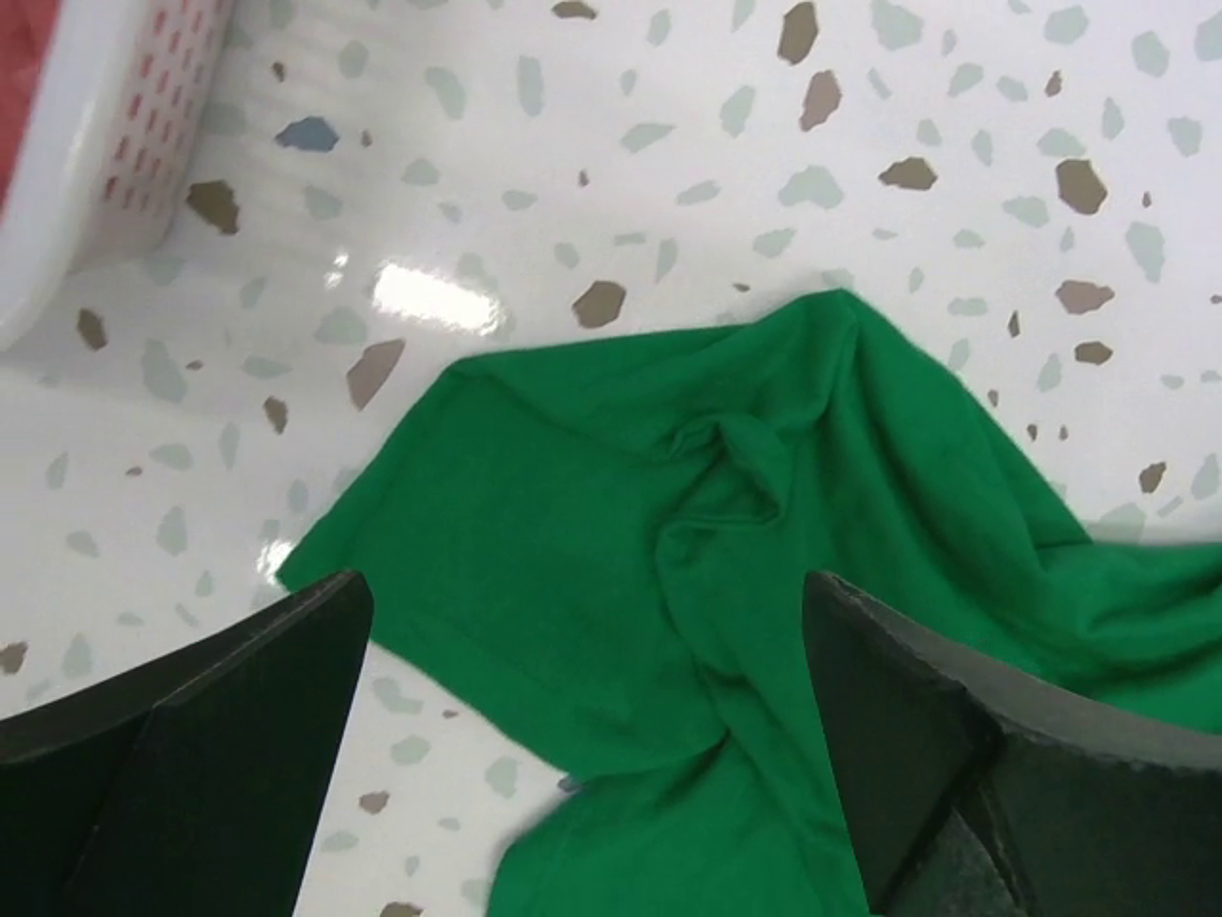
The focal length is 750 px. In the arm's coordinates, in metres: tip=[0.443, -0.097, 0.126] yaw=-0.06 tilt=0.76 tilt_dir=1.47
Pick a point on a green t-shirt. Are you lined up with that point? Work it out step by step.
Green t-shirt: at (592, 524)
Going straight down, the gripper lands at: (584, 508)
Error right in the image: about 0.003 m
Error up in the image: about -0.006 m
Image right, in the arm's axes = (cos(yaw), sin(yaw)) = (cos(-0.06), sin(-0.06)) = (0.998, -0.060)
Image up, in the arm's axes = (-sin(yaw), cos(yaw)) = (0.060, 0.998)
Move = error right * image right + error up * image up = 0.003 * (0.998, -0.060) + (-0.006) * (0.060, 0.998) = (0.003, -0.006) m
Target = tip + move = (0.443, -0.097) + (0.003, -0.006) = (0.446, -0.103) m
Length of the move = sqrt(0.003^2 + (-0.006)^2) = 0.007 m
Lined up (within 0.02 m)? 0.007 < 0.02, so yes
